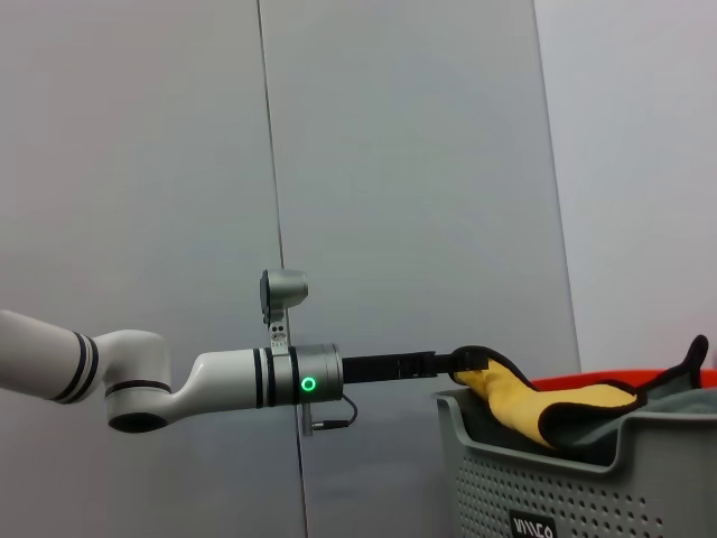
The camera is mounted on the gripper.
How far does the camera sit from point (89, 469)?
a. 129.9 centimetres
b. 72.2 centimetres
b
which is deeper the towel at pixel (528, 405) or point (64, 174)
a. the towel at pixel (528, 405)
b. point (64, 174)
b
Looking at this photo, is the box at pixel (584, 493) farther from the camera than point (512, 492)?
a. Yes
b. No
b
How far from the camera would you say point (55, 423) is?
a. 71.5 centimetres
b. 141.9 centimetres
a
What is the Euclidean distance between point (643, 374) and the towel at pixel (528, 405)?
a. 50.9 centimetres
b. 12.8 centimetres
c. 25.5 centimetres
c
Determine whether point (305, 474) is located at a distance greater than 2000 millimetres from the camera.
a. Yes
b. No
b
